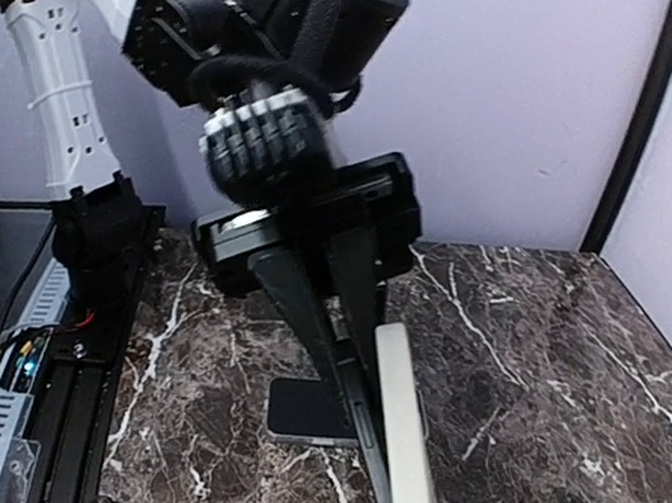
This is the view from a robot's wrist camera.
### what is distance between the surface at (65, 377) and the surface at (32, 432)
approximately 0.072 m

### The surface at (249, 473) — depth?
approximately 0.398 m

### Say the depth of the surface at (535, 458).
approximately 0.447 m

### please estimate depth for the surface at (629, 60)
approximately 0.680 m

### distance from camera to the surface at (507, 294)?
approximately 0.669 m

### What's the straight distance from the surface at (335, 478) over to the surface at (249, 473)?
approximately 0.072 m

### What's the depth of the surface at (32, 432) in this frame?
approximately 0.380 m

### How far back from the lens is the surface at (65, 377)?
approximately 0.441 m

